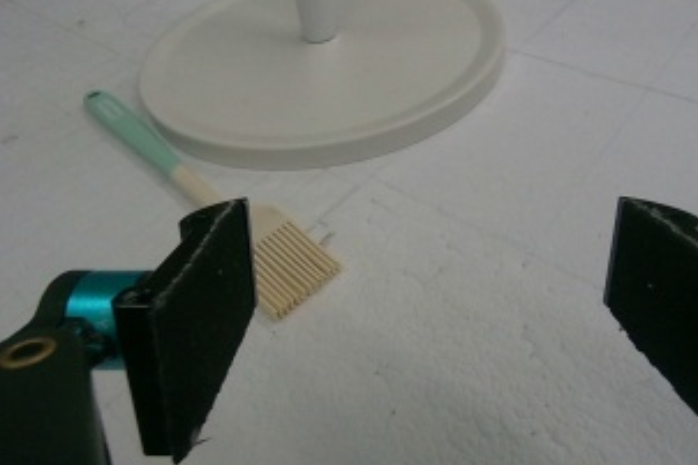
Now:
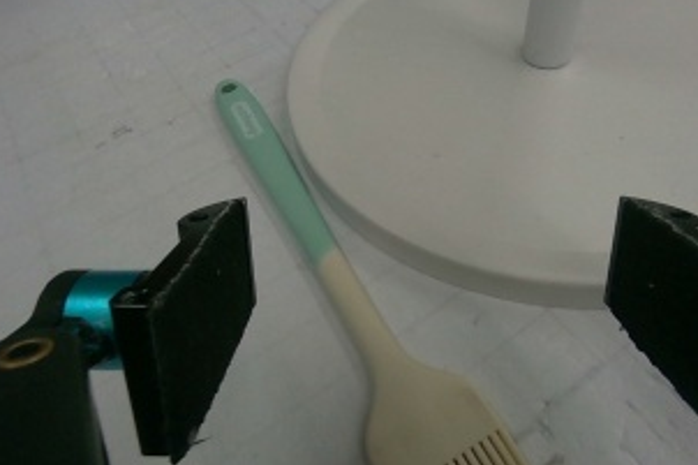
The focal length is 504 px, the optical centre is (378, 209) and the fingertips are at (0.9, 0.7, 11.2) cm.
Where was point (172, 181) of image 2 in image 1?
[56, 158]
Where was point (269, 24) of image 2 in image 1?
[122, 55]
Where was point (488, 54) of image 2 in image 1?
[281, 41]
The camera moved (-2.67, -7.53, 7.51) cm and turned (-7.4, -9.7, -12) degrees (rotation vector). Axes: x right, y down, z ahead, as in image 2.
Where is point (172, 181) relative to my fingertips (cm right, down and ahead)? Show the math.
In image 1: (56, 158)
Lens distortion: small
With the camera's turn undone = (56, 158) rotated by (7.4, 9.7, 12) degrees = (180, 44)
Shift in y = 44 - 181 = -137 px
Pixels from centre = 44 - 209 = -165 px
Depth = (focal length * move down - pixels from centre * move ahead) / shift = (504 * (-7.53) - (-165) * 7.51) / (-137) = (-3795.12 - (-1239.15)) / (-137) = -2555.97 / (-137) = 18.7 cm
Right of the camera = (x - centre x) * depth / focal length = (172 - 378) * 18.7 / 504 = -7.6 cm
Down from the camera = (y - centre y) * depth / focal length = (181 - 209) * 18.7 / 504 = -1.0 cm
From the fingertips = (right, down, depth) - fingertips = (-7.6, -1.0, 18.7) - (0.9, 0.7, 11.2) = (-8.5, -1.7, 7.5) cm
Between the fingers? no
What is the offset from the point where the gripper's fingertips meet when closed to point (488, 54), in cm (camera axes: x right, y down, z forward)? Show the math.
In image 1: (281, 41)
Lens distortion: small
With the camera's turn undone = (281, 41) rotated by (7.4, 9.7, 12) degrees = (409, -41)
Shift in y = -41 - 54 = -95 px
Pixels from centre = -41 - 209 = -250 px
Depth = (focal length * move down - pixels from centre * move ahead) / shift = (504 * (-7.53) - (-250) * 7.51) / (-95) = (-3795.12 - (-1877.5)) / (-95) = -1917.62 / (-95) = 20.2 cm
Right of the camera = (x - centre x) * depth / focal length = (488 - 378) * 20.2 / 504 = 4.4 cm
Down from the camera = (y - centre y) * depth / focal length = (54 - 209) * 20.2 / 504 = -6.2 cm
From the fingertips = (right, down, depth) - fingertips = (4.4, -6.2, 20.2) - (0.9, 0.7, 11.2) = (3.5, -6.9, 9.0) cm
Between the fingers? no
